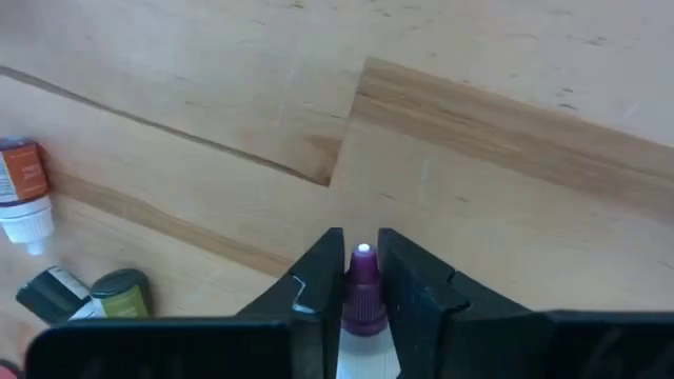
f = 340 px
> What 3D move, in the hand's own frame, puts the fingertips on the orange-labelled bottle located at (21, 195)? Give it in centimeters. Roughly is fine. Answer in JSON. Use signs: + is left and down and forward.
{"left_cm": 13, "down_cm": -1, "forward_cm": 2}
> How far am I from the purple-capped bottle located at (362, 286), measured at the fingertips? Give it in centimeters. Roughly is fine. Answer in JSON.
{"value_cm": 2}
